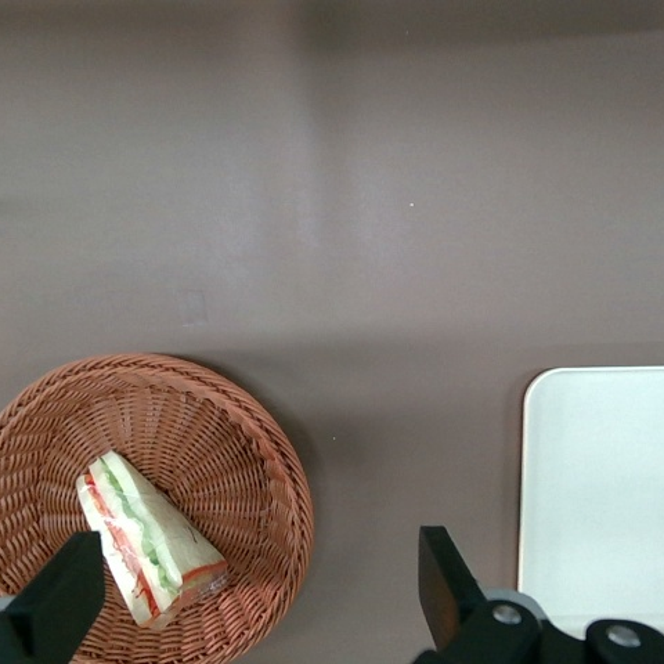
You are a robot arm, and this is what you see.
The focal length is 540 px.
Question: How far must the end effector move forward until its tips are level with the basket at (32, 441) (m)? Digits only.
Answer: 0.306

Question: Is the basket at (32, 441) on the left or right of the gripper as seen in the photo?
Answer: left

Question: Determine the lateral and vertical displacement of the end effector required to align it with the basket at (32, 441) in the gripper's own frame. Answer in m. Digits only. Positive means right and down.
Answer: (-0.224, 0.091)

